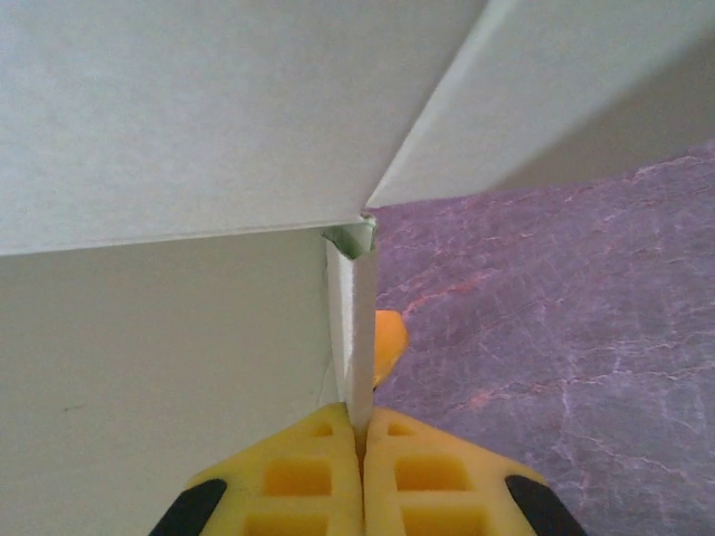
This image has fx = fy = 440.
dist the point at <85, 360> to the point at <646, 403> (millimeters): 280
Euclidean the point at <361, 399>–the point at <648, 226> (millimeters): 300
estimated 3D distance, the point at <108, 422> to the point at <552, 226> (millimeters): 330
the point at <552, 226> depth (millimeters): 351
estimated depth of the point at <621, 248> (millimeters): 305
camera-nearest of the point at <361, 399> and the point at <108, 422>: point at <361, 399>
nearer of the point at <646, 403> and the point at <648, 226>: point at <646, 403>
